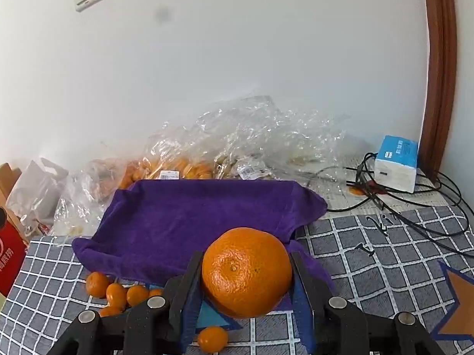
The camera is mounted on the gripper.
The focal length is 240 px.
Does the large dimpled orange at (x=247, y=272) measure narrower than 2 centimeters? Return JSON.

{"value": false}

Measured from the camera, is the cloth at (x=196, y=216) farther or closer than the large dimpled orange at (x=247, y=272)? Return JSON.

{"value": "farther"}

